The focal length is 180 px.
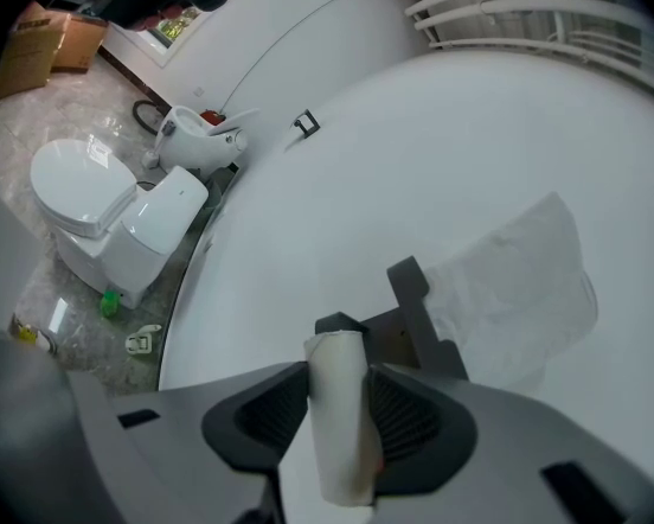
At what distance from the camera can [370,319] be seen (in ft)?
0.623

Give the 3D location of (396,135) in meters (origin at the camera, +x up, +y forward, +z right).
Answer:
(0.293, 0.348, 0.154)

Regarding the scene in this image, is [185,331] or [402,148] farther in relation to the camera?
[185,331]

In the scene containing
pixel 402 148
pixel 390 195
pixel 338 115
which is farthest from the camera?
pixel 338 115

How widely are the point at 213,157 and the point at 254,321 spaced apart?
1.321 m

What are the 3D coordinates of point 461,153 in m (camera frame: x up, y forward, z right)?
(0.177, 0.217, 0.209)

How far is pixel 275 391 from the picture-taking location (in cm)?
6.5

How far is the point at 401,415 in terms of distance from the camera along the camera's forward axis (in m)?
0.058

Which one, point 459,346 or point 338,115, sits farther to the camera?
point 338,115

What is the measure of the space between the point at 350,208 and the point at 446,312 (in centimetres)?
25.8

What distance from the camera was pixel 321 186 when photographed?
412 mm

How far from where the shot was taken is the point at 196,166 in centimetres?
104.9

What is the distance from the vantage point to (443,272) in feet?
0.284

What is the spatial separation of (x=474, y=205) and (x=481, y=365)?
0.621 feet

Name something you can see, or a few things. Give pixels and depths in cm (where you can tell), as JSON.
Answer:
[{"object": "holder", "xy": [406, 283], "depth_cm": 9.6}, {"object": "old roll", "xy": [340, 448]}]

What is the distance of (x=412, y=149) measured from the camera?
288mm

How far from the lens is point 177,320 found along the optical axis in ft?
2.238
